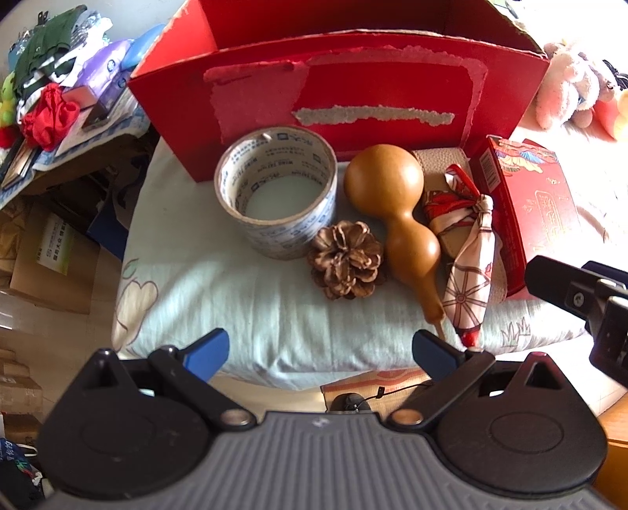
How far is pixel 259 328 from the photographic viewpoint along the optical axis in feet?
0.668

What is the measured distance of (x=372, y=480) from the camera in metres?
0.042

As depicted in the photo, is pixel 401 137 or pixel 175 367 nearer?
pixel 175 367

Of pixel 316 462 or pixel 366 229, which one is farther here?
pixel 366 229

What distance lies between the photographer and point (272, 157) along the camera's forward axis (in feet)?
0.695

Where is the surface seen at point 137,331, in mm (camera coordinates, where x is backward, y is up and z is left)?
(-205, -57, 155)

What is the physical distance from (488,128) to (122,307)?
14.03 inches

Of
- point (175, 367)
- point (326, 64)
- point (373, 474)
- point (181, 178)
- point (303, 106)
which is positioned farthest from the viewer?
point (181, 178)

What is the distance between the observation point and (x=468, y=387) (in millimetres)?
72

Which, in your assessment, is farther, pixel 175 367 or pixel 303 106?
pixel 303 106

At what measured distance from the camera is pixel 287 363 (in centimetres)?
19.8

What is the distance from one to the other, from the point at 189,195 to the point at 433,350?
23.3 cm

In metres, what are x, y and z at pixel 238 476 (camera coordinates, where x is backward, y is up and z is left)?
(-0.041, -0.039, 0.015)

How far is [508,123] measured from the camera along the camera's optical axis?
19.6cm

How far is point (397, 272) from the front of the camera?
0.617 feet

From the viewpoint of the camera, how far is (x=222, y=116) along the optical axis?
182 mm

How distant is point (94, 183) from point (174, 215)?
2.573ft

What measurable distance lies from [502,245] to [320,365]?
0.157m

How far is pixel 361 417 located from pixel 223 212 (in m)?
0.211

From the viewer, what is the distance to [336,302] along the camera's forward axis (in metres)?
0.206

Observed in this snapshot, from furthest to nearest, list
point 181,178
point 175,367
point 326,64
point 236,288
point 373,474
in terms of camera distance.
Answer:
point 181,178 → point 236,288 → point 326,64 → point 175,367 → point 373,474

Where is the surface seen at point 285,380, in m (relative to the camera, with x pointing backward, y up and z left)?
(-0.209, -0.089, 0.029)

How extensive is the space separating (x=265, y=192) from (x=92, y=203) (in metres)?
0.855
